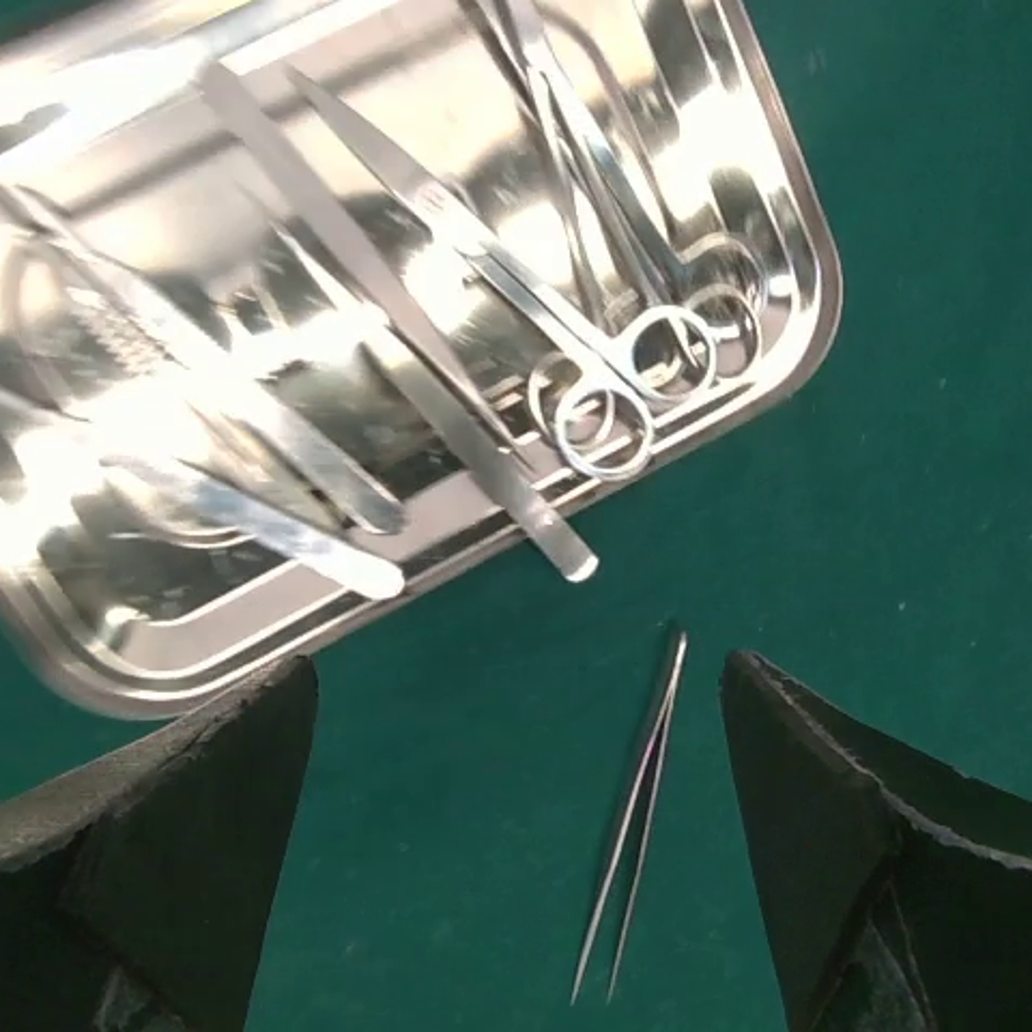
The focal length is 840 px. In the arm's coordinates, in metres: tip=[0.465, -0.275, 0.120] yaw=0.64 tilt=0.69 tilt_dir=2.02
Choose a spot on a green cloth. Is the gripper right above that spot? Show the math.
Green cloth: at (979, 532)
Going straight down, the gripper lands at: (480, 553)
Offset right in the image ≈ 0.162 m
Offset up in the image ≈ 0.002 m
Image right, in the arm's axes = (cos(yaw), sin(yaw)) = (cos(0.64), sin(0.64)) = (0.802, 0.597)
Image up, in the arm's axes = (-sin(yaw), cos(yaw)) = (-0.597, 0.802)
Move = offset right × image right + offset up × image up = 0.162 × (0.802, 0.597) + 0.002 × (-0.597, 0.802) = (0.129, 0.098) m
New position = tip + move = (0.465, -0.275) + (0.129, 0.098) = (0.594, -0.177) m
Distance to move = √(0.129² + 0.098²) = 0.162 m
Lined up (within 0.02 m)? 0.162 ≥ 0.02, so no
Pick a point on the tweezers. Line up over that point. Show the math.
Tweezers: at (661, 719)
Going straight down, the gripper lands at: (480, 553)
Offset right in the image ≈ 0.056 m
Offset up in the image ≈ -0.055 m
Image right, in the arm's axes = (cos(yaw), sin(yaw)) = (cos(0.64), sin(0.64)) = (0.802, 0.597)
Image up, in the arm's axes = (-sin(yaw), cos(yaw)) = (-0.597, 0.802)
Move = offset right × image right + offset up × image up = 0.056 × (0.802, 0.597) + (-0.055) × (-0.597, 0.802) = (0.078, -0.011) m
New position = tip + move = (0.465, -0.275) + (0.078, -0.011) = (0.543, -0.286) m
Distance to move = √(0.078² + (-0.011)²) = 0.079 m
Lined up before the move (within 0.02 m)? 0.079 ≥ 0.02, so no
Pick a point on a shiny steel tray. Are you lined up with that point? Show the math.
Shiny steel tray: at (138, 624)
Going straight down, the gripper lands at: (480, 553)
Offset right in the image ≈ -0.094 m
Offset up in the image ≈ -0.017 m
Image right, in the arm's axes = (cos(yaw), sin(yaw)) = (cos(0.64), sin(0.64)) = (0.802, 0.597)
Image up, in the arm's axes = (-sin(yaw), cos(yaw)) = (-0.597, 0.802)
Move = offset right × image right + offset up × image up = -0.094 × (0.802, 0.597) + (-0.017) × (-0.597, 0.802) = (-0.065, -0.070) m
New position = tip + move = (0.465, -0.275) + (-0.065, -0.070) = (0.400, -0.345) m
Distance to move = √((-0.065)² + (-0.070)²) = 0.096 m
Lined up (within 0.02 m)? 0.096 ≥ 0.02, so no
